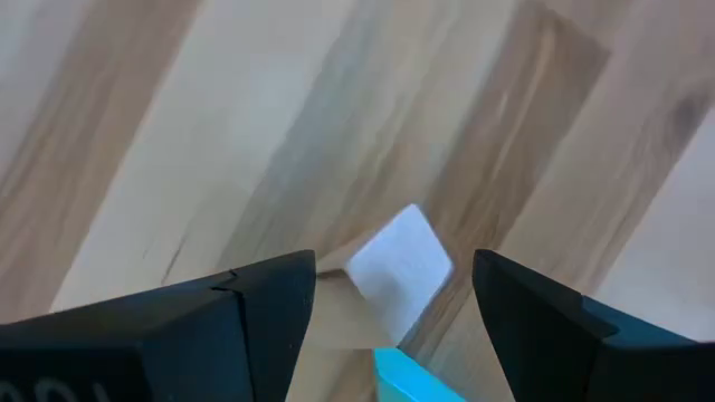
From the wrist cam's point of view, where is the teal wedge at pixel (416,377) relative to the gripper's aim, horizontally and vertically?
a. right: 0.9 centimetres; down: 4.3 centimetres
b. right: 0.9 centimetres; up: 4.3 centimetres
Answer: a. right: 0.9 centimetres; down: 4.3 centimetres
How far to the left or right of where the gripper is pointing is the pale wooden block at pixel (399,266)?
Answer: right: 0.2 centimetres
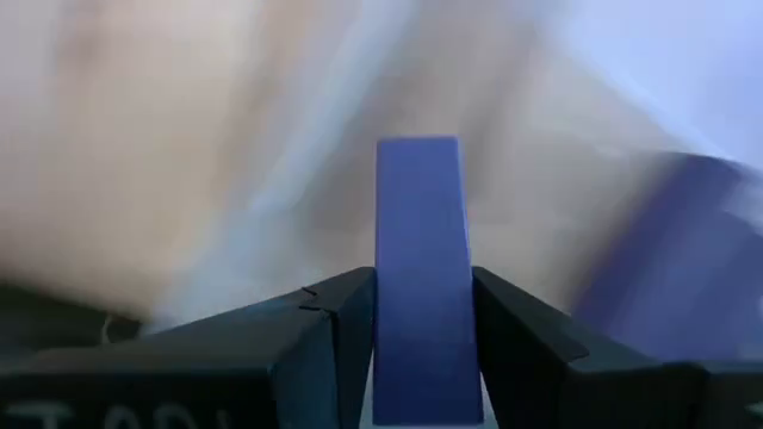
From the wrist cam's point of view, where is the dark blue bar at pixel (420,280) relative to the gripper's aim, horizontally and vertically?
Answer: left: 0.2 centimetres; up: 0.9 centimetres
